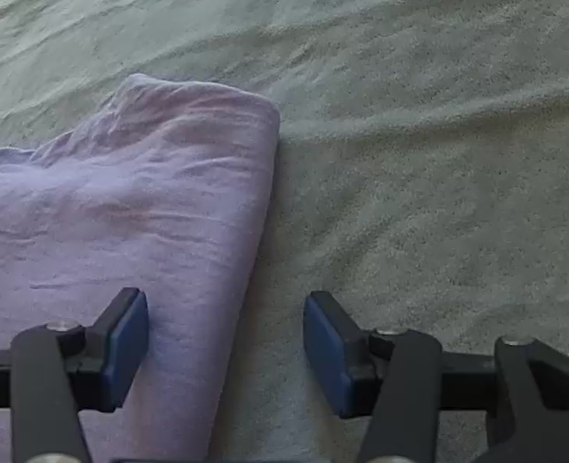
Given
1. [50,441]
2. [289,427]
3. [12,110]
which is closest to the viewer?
[50,441]

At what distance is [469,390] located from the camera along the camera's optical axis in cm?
8.7

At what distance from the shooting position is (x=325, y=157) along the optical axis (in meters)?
0.190

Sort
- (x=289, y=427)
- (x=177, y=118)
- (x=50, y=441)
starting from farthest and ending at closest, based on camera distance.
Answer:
(x=177, y=118)
(x=289, y=427)
(x=50, y=441)

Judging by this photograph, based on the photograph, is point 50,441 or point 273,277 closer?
point 50,441

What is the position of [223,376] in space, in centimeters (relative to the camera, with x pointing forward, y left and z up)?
(16.4, 1.7, -4.2)

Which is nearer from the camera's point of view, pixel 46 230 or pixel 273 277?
pixel 273 277

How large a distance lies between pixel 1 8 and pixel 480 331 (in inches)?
15.78

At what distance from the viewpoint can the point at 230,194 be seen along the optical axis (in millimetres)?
183

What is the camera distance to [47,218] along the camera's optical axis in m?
0.210

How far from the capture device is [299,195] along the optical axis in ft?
0.619

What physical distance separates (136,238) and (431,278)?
95 millimetres

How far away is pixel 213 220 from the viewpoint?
0.179 metres

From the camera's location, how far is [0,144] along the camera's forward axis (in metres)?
0.285

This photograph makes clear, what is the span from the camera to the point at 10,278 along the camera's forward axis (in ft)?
0.667

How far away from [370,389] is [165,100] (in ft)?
0.500

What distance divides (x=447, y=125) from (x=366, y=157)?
28mm

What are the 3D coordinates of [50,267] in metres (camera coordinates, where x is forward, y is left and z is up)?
(0.198, 0.084, -0.014)

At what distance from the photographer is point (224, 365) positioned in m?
0.165

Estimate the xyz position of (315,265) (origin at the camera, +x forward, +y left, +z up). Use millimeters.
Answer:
(174, -9, -10)

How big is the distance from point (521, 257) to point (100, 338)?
10.9cm

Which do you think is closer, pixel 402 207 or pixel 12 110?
pixel 402 207

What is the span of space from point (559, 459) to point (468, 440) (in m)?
0.064
